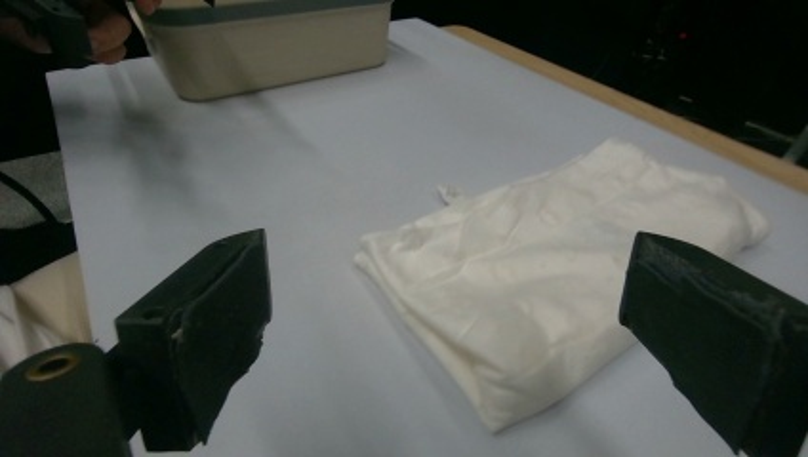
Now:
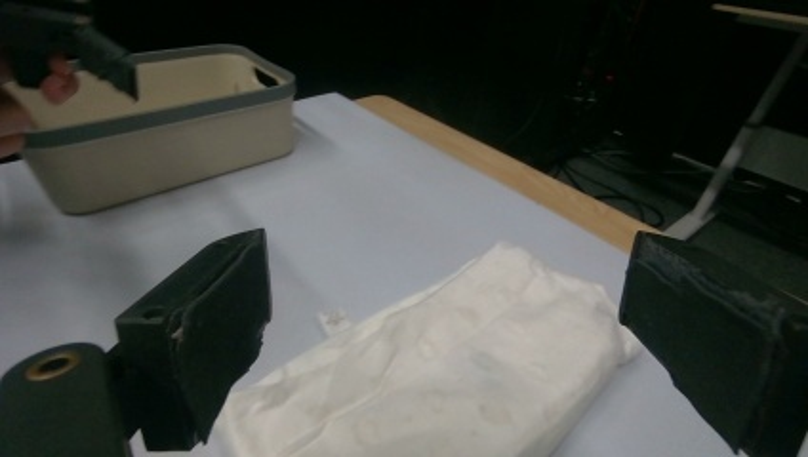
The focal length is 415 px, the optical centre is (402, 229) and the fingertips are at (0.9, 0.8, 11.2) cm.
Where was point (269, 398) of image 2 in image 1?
[407, 241]
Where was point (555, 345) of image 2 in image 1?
[680, 220]
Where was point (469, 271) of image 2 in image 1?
[582, 161]
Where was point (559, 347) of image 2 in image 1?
[684, 221]
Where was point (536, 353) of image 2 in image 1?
[661, 224]
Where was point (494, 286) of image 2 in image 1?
[608, 174]
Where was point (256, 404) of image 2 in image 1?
[396, 244]
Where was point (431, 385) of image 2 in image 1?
[559, 243]
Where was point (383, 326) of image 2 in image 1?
[506, 195]
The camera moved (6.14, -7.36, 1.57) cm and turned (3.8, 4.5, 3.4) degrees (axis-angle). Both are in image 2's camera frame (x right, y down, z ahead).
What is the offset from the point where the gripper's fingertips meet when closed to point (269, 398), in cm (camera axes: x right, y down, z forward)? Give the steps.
Match in image 1: (407, 241)
Lens distortion: small
Without the rotation = (407, 241) rotated by (-3.8, -4.5, -3.4) degrees = (376, 269)
Parallax in y = 269 - 398 = -129 px
Pixels from centre = 269 - 229 = 40 px
Depth = (focal length * move down - pixels from centre * move ahead) / parallax = (415 * (-7.36) - 40 * 1.57) / (-129) = (-3054.4 - 62.8) / (-129) = -3117.2 / (-129) = 24.2 cm
Right of the camera = (x - centre x) * depth / focal length = (269 - 402) * 24.2 / 415 = -7.8 cm
Down from the camera = (y - centre y) * depth / focal length = (398 - 229) * 24.2 / 415 = 9.9 cm
Offset = (right, down, depth) - fingertips = (-7.8, 9.9, 24.2) - (0.9, 0.8, 11.2) = (-8.7, 9.1, 13.0) cm
Between the fingers? no
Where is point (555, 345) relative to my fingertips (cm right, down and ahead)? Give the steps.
Match in image 1: (680, 220)
Lens distortion: small
Without the rotation = (680, 220) rotated by (-3.8, -4.5, -3.4) degrees = (635, 233)
Parallax in y = 233 - 345 = -112 px
Pixels from centre = 233 - 229 = 4 px
Depth = (focal length * move down - pixels from centre * move ahead) / parallax = (415 * (-7.36) - 4 * 1.57) / (-112) = (-3054.4 - 6.28) / (-112) = -3060.68 / (-112) = 27.3 cm
Right of the camera = (x - centre x) * depth / focal length = (555 - 402) * 27.3 / 415 = 10.1 cm
Down from the camera = (y - centre y) * depth / focal length = (345 - 229) * 27.3 / 415 = 7.6 cm
Offset = (right, down, depth) - fingertips = (10.1, 7.6, 27.3) - (0.9, 0.8, 11.2) = (9.2, 6.8, 16.1) cm
Between the fingers? no
